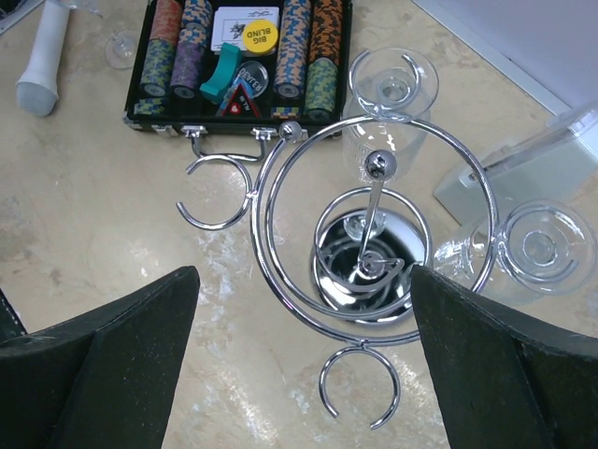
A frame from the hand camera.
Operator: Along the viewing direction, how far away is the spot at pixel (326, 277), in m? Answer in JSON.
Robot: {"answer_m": 0.436}
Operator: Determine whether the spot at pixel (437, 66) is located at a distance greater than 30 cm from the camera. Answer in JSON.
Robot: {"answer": true}
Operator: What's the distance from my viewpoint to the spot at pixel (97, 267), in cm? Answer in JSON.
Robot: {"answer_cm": 48.9}
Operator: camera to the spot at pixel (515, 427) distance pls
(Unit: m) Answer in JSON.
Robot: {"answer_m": 0.076}
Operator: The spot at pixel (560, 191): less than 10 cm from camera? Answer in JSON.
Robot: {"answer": false}
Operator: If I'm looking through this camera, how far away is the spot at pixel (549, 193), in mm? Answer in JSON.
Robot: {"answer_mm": 302}
